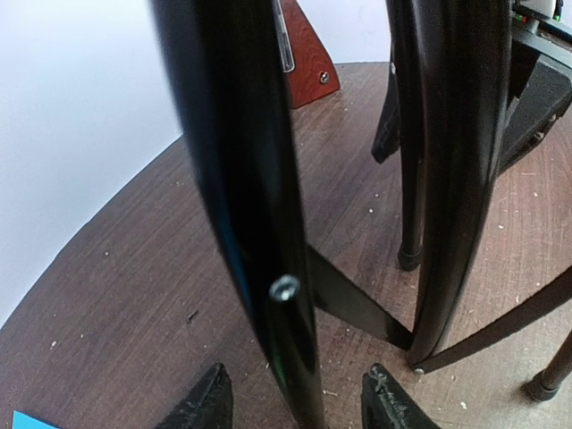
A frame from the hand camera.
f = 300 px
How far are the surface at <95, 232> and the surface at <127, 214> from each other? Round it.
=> 7 cm.
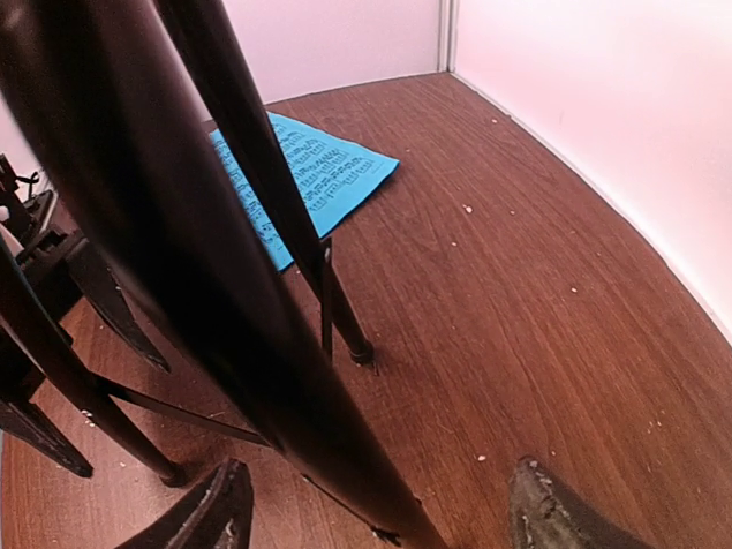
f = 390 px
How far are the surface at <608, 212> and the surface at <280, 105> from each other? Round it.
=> 50 cm.
